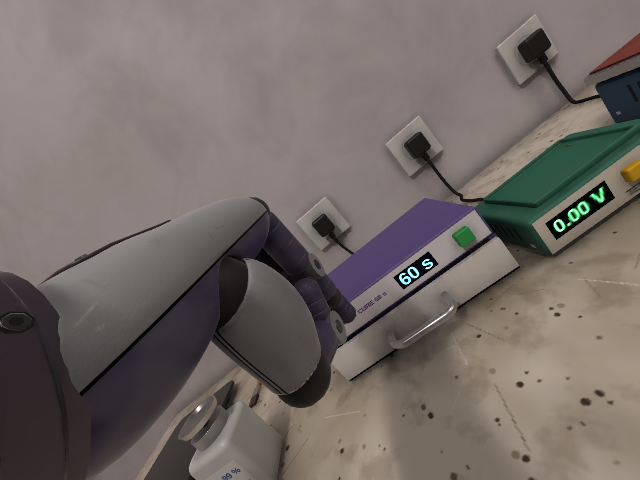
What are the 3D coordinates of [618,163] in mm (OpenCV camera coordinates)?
(255, -65, 211)

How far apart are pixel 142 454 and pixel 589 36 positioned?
1.384m

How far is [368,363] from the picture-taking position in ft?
0.903

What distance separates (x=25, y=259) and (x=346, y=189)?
733mm

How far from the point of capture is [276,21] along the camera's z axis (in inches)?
18.06

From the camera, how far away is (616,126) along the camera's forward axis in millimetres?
245

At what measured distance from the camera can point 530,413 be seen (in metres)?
0.155

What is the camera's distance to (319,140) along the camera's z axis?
1.643 ft

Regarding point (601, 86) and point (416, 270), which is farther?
point (601, 86)

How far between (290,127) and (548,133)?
468mm

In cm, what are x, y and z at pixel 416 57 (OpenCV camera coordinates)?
(18.3, -34.7, 47.0)

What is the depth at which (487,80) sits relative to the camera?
0.477 meters

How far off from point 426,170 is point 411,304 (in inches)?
13.92

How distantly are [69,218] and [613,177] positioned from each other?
0.858m

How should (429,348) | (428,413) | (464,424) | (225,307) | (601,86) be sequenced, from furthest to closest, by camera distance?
(601,86), (429,348), (428,413), (464,424), (225,307)

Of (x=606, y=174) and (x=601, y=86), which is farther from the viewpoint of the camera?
(x=601, y=86)

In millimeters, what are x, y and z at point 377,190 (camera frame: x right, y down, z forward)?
(121, -104, 520)

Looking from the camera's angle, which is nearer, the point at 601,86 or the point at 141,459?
the point at 601,86

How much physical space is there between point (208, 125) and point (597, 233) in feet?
1.934

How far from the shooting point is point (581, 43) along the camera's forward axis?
464mm

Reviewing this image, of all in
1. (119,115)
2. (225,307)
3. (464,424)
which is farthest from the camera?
(119,115)

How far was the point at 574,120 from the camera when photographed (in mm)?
410

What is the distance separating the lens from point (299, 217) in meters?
0.533
